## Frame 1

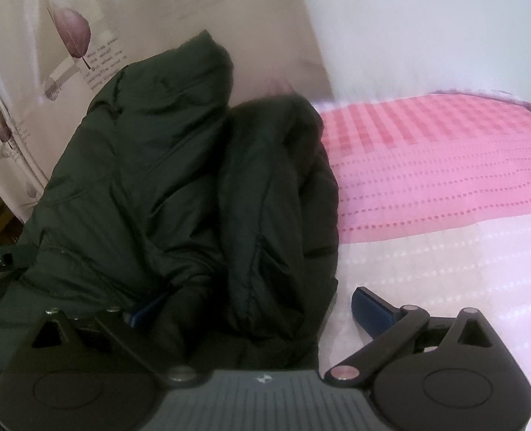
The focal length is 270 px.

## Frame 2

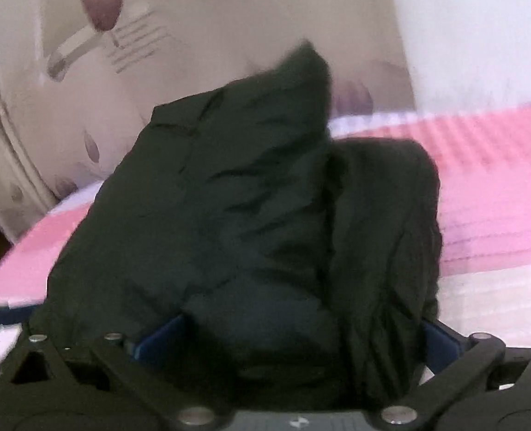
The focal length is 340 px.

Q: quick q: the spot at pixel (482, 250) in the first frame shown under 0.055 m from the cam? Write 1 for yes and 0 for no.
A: 0
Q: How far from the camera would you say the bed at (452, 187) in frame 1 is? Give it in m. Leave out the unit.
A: 0.185
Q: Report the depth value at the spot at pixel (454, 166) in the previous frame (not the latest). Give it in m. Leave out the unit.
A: 0.204
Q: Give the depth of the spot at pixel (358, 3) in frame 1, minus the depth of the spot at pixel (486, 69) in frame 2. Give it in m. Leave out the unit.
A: -0.070
